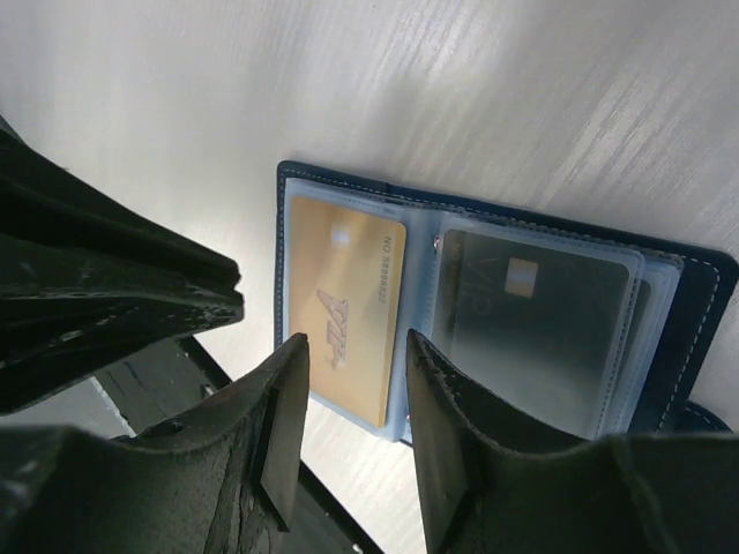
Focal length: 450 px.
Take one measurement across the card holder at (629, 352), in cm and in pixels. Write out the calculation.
Physical size ≈ 16.0 cm
Edges: (275, 286), (695, 375)
Size in pixels = √((695 - 275)² + (375 - 286)²) = 429 px
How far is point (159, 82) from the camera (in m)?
0.228
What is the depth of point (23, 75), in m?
0.319
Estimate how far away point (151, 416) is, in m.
0.317
